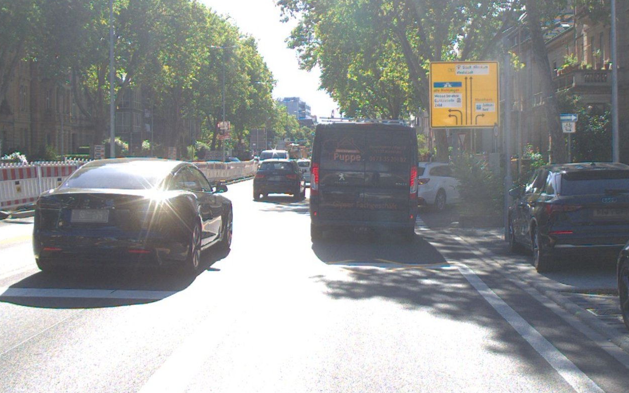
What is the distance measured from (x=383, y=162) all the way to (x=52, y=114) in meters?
72.6

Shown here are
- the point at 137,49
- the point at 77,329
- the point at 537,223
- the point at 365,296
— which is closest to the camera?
the point at 77,329

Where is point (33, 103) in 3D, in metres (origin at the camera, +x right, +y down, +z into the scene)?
(-27.20, -8.70, 80.69)

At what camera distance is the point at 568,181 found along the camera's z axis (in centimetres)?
1058

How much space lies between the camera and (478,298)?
9028 millimetres

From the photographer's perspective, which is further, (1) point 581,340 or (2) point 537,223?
(2) point 537,223

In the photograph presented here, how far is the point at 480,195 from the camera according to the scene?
2026cm

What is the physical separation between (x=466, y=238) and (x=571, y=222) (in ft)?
19.4

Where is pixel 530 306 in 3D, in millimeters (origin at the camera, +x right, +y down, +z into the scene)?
(2275, 1110, 8459)

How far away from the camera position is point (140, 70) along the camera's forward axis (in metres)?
69.8

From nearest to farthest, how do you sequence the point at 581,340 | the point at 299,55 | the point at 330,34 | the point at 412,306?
1. the point at 581,340
2. the point at 412,306
3. the point at 330,34
4. the point at 299,55

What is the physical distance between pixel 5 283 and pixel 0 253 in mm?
3169

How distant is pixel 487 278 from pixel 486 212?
9037 millimetres

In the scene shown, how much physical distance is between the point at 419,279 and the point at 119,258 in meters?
3.67

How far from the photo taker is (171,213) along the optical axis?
9.72 meters

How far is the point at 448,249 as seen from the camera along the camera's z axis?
1418 cm

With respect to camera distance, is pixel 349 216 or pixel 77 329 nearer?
pixel 77 329

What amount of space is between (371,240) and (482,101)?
24229mm

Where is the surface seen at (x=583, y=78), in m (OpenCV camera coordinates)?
(13.34, -5.55, 39.10)

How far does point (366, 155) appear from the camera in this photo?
47.9ft

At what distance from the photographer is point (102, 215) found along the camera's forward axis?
9419mm

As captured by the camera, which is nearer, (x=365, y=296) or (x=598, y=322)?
(x=598, y=322)

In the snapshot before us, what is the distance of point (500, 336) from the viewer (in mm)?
7009
